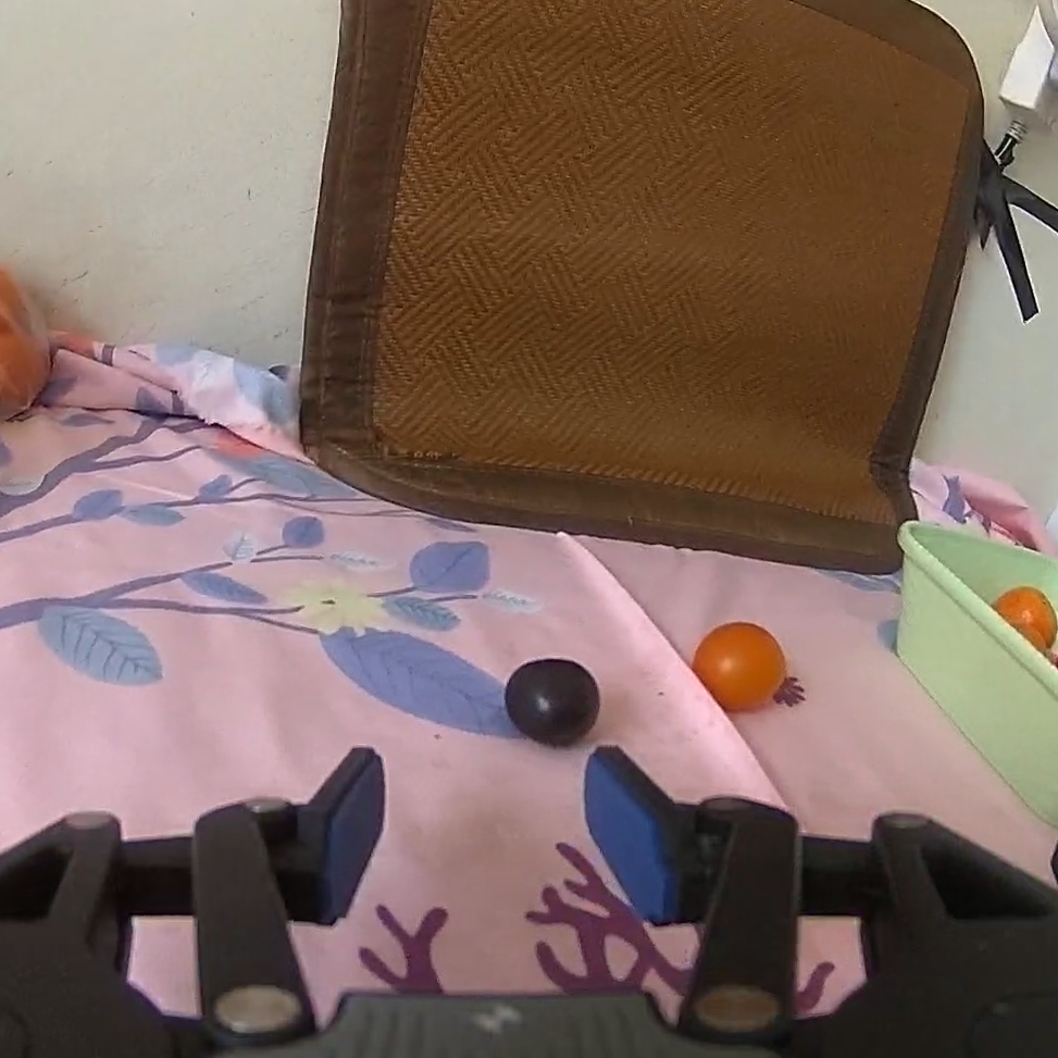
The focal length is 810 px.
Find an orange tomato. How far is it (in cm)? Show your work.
Pixel: (738, 662)
Edges: (713, 630), (770, 700)
Apparent size = √((770 - 713)² + (700 - 630)²) = 90 px
True size ≈ 3.0 cm
Distance = focal length × true size / apparent size = 810 × 3.0 / 90 = 27.0 cm
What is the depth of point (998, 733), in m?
0.267
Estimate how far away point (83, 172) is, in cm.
31.7
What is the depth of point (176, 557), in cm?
25.4
